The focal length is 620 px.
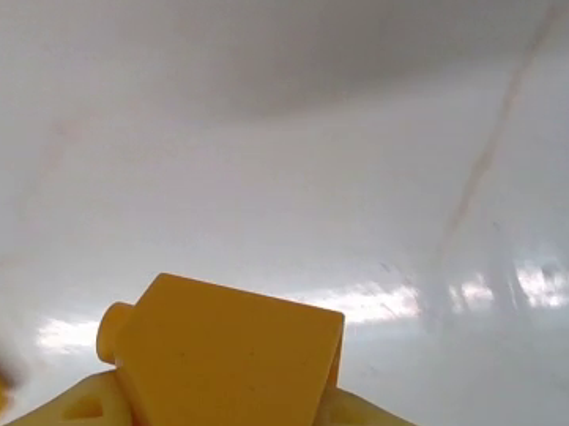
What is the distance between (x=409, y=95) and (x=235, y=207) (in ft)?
0.17

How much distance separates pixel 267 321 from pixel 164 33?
87mm

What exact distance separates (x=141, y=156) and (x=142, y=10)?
3.7 cm

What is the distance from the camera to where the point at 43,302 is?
0.18 metres

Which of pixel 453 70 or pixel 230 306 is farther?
pixel 453 70

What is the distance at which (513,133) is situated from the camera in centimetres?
15.1

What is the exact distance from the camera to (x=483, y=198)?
157mm

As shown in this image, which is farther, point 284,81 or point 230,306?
point 284,81

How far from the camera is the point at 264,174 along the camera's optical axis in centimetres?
15.9

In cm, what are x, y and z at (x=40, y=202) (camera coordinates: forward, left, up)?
(16.7, 6.9, 0.3)

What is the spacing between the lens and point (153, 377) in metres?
0.08

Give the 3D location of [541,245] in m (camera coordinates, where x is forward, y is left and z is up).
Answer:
(0.160, -0.063, -0.008)

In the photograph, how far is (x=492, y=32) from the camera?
0.14 metres

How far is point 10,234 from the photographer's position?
17.2 cm

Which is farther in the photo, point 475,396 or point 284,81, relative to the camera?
point 475,396

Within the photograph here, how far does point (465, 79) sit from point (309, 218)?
0.164 ft

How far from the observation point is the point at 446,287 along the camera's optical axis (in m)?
0.17
